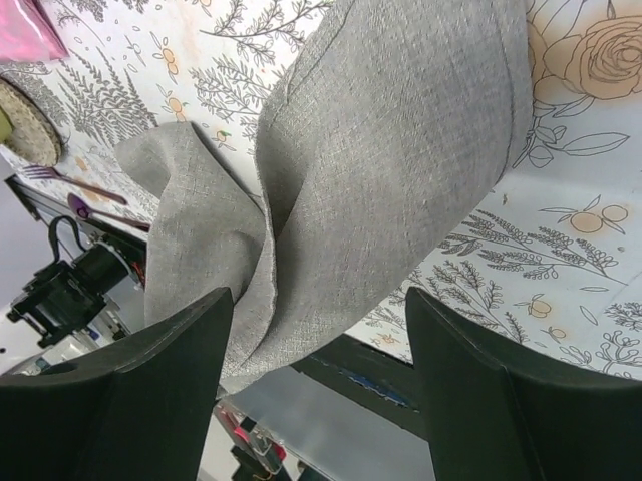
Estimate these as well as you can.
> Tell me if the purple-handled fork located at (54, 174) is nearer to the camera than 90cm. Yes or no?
yes
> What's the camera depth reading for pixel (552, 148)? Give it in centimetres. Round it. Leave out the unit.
16
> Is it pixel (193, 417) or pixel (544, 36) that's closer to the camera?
pixel (193, 417)
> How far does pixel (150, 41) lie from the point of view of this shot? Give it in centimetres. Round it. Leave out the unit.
25
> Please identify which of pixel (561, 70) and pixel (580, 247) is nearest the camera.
pixel (561, 70)
